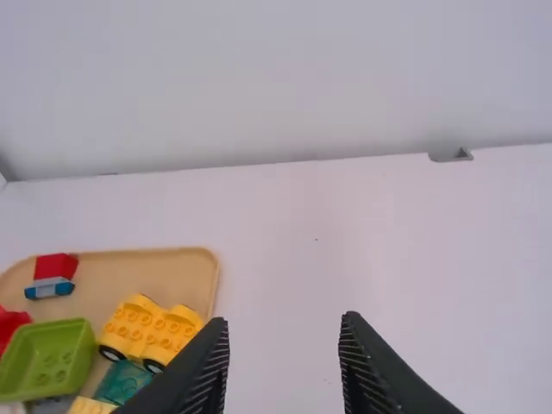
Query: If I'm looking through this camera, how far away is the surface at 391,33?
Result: approximately 458 mm
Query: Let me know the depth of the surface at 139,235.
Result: approximately 456 mm
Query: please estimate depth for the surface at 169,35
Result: approximately 459 mm
